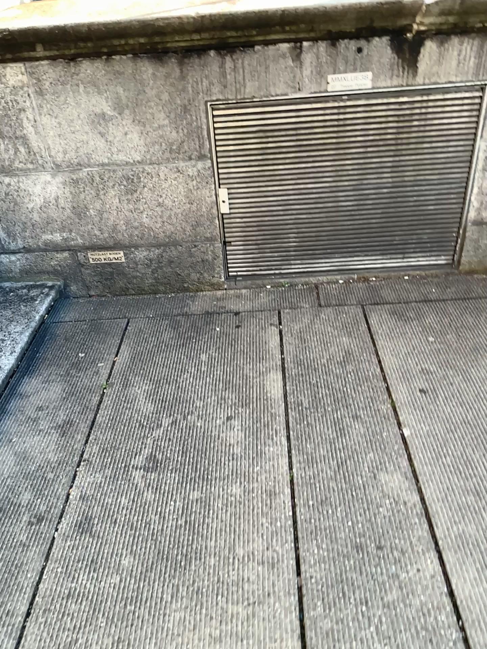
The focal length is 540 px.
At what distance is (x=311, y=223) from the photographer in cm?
259

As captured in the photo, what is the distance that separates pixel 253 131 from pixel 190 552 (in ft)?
5.57

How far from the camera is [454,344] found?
230 centimetres

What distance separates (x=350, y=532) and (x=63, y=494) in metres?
0.95

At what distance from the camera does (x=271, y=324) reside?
255 cm

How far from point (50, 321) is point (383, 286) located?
1.66m

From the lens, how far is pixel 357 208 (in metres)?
2.53

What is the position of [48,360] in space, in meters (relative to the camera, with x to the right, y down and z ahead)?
(-0.88, 0.19, 2.43)

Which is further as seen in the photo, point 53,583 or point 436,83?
point 436,83

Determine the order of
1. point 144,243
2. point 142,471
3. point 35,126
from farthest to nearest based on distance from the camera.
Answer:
point 144,243
point 35,126
point 142,471

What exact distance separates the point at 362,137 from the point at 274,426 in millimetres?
1308

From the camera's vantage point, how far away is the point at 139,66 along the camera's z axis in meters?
2.20

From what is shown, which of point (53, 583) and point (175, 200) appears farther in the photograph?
point (175, 200)

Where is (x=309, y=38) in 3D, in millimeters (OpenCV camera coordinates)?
(264, -1101, 2113)

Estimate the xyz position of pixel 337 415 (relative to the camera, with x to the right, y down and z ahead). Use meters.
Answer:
(0.36, 0.37, 2.01)

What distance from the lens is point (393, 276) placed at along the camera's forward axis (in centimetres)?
273

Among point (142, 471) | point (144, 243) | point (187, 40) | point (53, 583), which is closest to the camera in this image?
point (53, 583)

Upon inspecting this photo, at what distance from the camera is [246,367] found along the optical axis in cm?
230

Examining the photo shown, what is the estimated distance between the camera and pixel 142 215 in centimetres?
259

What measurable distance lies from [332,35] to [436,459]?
164cm

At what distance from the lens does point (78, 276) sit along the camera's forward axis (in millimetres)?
2787

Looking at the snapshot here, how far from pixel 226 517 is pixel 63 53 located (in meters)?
1.87

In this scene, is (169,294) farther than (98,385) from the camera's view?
Yes
